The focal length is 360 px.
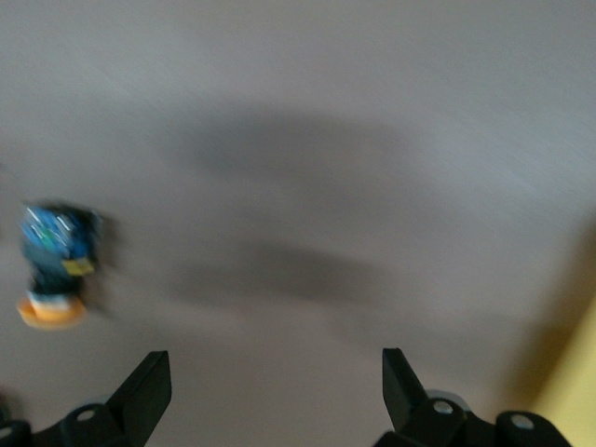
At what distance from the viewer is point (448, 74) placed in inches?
7.56

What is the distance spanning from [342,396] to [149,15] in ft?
0.900

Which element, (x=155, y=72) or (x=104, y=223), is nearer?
(x=155, y=72)

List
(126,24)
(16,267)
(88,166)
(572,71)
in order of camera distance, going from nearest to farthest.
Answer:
(572,71) < (126,24) < (88,166) < (16,267)

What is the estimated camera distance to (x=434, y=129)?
199 millimetres

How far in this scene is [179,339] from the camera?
0.262 meters

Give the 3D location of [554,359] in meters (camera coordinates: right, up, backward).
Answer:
(0.147, -0.078, -0.206)

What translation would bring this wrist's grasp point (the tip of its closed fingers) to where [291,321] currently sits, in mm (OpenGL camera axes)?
(5, -5, -76)

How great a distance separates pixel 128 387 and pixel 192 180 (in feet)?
0.472

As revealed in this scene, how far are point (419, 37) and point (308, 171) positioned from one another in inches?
3.70

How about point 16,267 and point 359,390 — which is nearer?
point 359,390

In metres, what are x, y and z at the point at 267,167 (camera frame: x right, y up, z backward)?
(-0.020, 0.036, -0.223)

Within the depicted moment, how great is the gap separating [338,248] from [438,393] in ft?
0.368

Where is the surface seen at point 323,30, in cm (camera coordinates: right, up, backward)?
(1.3, 10.9, -20.1)

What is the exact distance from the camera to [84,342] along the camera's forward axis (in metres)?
0.282

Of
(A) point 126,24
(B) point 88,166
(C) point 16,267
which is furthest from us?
(C) point 16,267

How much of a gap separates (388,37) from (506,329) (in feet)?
0.588

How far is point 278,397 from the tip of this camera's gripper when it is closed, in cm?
10.8

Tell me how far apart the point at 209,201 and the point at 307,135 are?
7.7 cm

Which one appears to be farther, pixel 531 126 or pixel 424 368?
pixel 424 368

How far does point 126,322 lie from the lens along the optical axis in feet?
0.884

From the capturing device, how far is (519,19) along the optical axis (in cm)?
18.0

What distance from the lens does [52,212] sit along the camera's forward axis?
0.241m

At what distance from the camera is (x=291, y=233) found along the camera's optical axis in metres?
0.228

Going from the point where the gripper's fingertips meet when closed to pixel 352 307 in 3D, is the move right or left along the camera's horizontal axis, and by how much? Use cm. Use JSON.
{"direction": "right", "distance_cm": 4.4}

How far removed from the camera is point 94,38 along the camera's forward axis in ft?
0.757

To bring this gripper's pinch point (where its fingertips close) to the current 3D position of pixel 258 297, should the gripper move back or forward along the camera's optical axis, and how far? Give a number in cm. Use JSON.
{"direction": "forward", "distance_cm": 7.8}
